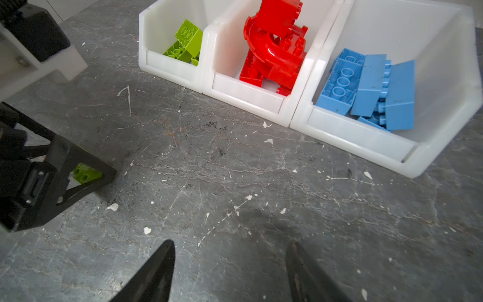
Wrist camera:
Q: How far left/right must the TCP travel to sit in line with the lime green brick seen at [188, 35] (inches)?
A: Approximately 2.4 inches left.
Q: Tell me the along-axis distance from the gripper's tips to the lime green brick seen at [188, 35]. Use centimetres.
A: 24.2 centimetres forward.
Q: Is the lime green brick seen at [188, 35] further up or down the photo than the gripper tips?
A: The lime green brick seen at [188, 35] is further up in the photo.
